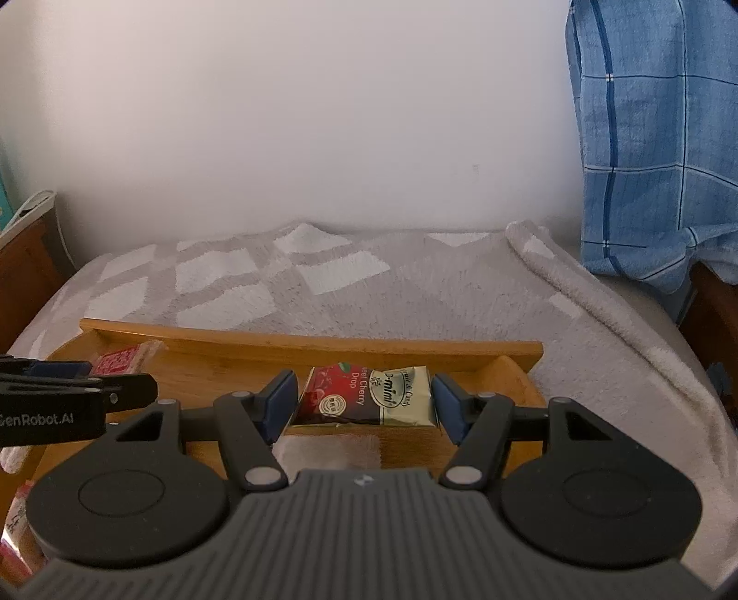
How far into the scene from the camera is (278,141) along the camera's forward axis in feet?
1.251

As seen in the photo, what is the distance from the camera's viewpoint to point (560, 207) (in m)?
0.386

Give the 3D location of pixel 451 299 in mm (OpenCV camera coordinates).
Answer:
(74, 4, 291)

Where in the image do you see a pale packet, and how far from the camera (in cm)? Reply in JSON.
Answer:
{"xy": [328, 453], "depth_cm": 14.9}

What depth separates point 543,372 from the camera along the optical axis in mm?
213

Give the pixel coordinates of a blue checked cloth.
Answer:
(655, 139)

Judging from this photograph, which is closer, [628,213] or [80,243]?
[628,213]

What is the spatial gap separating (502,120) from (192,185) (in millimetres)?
411

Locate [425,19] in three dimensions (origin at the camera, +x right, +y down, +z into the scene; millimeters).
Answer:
(64, -292, 275)

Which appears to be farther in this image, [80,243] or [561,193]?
[80,243]

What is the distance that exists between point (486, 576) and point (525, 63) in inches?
16.48

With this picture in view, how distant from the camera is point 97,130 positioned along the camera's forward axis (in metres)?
0.360

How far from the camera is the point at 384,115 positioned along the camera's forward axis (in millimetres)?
354

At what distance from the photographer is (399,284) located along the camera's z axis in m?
0.314

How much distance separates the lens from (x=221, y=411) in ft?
0.268

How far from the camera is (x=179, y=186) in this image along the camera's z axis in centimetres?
42.2

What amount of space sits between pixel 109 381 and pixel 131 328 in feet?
0.390

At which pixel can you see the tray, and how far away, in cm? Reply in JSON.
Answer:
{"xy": [323, 344], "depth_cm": 20.9}

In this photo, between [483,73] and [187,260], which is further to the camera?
[187,260]

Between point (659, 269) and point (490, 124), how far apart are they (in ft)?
0.814
